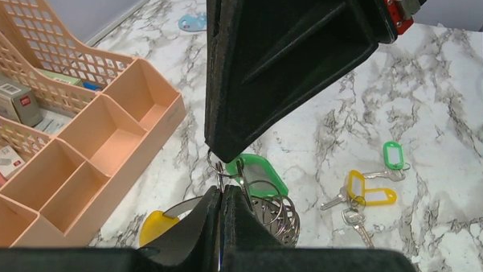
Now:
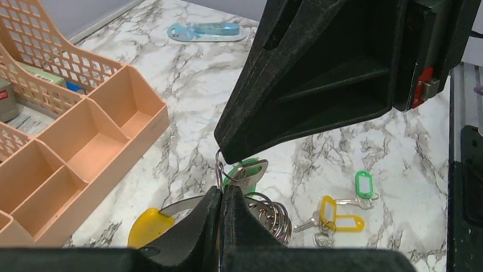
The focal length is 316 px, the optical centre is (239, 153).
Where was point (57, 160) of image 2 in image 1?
[78, 157]
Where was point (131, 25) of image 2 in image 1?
[142, 22]
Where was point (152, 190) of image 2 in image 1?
[174, 179]
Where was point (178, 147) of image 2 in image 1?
[197, 135]
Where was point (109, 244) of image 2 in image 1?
[135, 235]
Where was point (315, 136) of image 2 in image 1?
[336, 111]
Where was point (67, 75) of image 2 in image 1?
[84, 76]
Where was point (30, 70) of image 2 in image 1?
[50, 75]
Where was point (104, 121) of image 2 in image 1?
[120, 116]
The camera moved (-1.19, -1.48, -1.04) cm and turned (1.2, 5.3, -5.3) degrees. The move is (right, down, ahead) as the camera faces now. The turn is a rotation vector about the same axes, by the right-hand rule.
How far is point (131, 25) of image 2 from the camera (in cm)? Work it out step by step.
Same point in image 1: (142, 22)
Lens distortion: small
Corrected for the turn = (142, 22) rotated by (-1.2, -5.3, 5.3) degrees = (123, 16)
Disparity in y = 16 − 25 = -9 px, too small to triangulate
Depth by eye ≈ 68.4 cm
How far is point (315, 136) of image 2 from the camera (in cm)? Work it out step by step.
Same point in image 1: (336, 111)
Lens distortion: small
Corrected for the turn = (336, 111) rotated by (-1.2, -5.3, 5.3) degrees = (308, 126)
Disparity in y = 126 − 136 = -10 px
Pixels from centre = 126 − 153 = -27 px
Depth = (focal length × move down − pixels from centre × move ahead) / disparity = (316 × (-1.48) − (-27) × (-1.04)) / (-10) = (-467.68 − 28.08) / (-10) = -495.76 / (-10) = 49.6 cm
